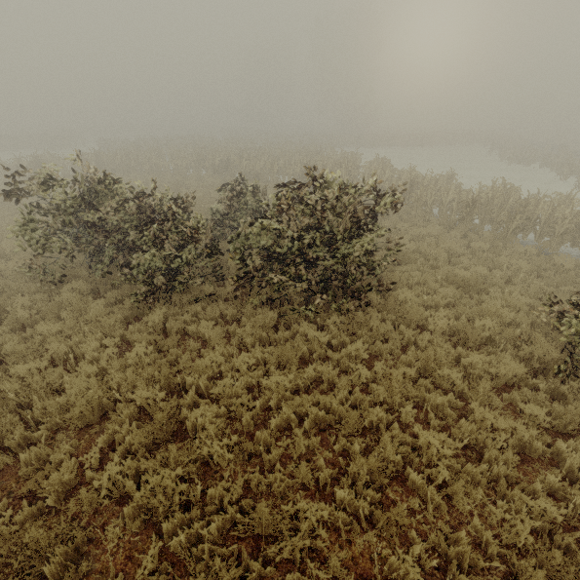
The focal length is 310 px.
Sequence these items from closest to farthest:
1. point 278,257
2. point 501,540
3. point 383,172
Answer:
point 501,540 < point 278,257 < point 383,172

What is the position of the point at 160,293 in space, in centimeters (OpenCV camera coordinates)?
(-360, 12, 875)

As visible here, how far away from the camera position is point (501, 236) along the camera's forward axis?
39.7 feet

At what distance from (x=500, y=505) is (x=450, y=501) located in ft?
2.05

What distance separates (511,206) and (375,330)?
38.8 feet

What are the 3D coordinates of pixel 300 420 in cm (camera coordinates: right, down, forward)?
(20, 237, 560)

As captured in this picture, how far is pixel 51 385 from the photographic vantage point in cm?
603

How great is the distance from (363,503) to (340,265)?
496cm

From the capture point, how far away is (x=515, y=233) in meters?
13.0

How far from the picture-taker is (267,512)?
394 cm

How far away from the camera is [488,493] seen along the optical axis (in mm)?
4451

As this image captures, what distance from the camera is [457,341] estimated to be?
7.13m

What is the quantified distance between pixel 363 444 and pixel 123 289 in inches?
294

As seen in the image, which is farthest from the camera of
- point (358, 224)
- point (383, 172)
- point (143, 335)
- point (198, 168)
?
point (198, 168)

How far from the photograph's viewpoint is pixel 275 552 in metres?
3.82

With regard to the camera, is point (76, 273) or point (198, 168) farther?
point (198, 168)

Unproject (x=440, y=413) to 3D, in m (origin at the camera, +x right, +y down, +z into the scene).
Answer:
(2.71, 2.24, 5.54)

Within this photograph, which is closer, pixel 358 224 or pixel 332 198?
pixel 332 198

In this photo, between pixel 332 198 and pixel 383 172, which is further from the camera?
pixel 383 172

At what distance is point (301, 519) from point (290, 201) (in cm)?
677

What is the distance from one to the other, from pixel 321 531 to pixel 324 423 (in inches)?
75.2

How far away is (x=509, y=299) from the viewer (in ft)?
26.4
